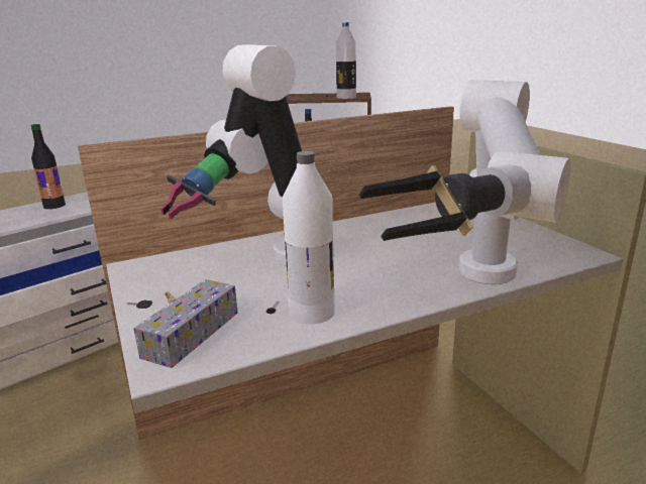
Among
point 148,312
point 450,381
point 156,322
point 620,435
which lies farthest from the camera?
point 450,381

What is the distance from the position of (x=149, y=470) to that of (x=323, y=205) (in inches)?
41.21

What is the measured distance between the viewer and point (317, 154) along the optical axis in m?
1.518

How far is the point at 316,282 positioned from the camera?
940 mm

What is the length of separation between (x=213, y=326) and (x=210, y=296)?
53mm

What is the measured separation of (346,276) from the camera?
1149 mm

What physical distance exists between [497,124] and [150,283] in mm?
773

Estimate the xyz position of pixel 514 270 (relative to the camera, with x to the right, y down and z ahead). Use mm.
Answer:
(401, 60, 1098)

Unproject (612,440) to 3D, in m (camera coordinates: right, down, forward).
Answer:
(0.850, 0.583, 1.542)

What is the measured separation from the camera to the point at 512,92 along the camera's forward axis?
2.971ft

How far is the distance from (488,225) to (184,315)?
62.2 centimetres

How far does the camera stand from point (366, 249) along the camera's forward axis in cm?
128.4

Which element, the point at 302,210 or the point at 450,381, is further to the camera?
the point at 450,381

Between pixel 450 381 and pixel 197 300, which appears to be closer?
pixel 197 300

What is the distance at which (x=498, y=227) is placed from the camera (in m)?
1.070

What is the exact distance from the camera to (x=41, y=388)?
1.838m

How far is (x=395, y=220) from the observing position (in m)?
1.467
